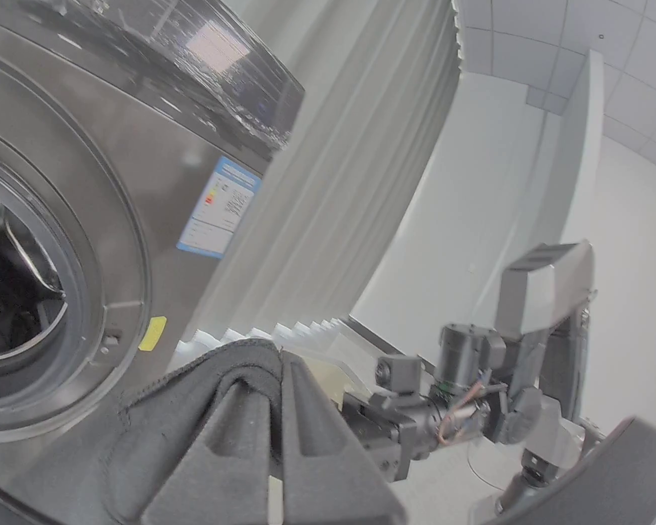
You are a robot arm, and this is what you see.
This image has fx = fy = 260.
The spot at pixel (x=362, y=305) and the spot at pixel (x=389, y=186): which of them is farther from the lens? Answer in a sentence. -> Measured from the camera, the farther of the spot at pixel (x=362, y=305) and the spot at pixel (x=389, y=186) is the spot at pixel (x=362, y=305).
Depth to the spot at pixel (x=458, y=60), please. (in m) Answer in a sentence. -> The estimated depth of the spot at pixel (x=458, y=60) from the camera is 2.07 meters.
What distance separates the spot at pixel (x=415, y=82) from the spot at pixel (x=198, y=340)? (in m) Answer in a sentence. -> The estimated distance from the spot at pixel (x=198, y=340) to the spot at pixel (x=415, y=82) is 1.90 meters.
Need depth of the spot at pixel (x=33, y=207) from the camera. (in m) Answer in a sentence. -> Seen from the camera, the spot at pixel (x=33, y=207) lies at a depth of 0.12 meters.
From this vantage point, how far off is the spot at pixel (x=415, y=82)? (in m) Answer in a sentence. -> Along the camera's viewing axis, the spot at pixel (x=415, y=82) is 1.42 meters out.
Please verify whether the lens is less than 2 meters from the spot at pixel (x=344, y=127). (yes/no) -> Yes.
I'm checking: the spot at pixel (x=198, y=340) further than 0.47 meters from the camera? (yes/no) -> Yes.
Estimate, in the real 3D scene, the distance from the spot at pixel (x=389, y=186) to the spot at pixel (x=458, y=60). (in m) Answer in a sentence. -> The direct distance between the spot at pixel (x=389, y=186) and the spot at pixel (x=458, y=60) works out to 1.76 meters.
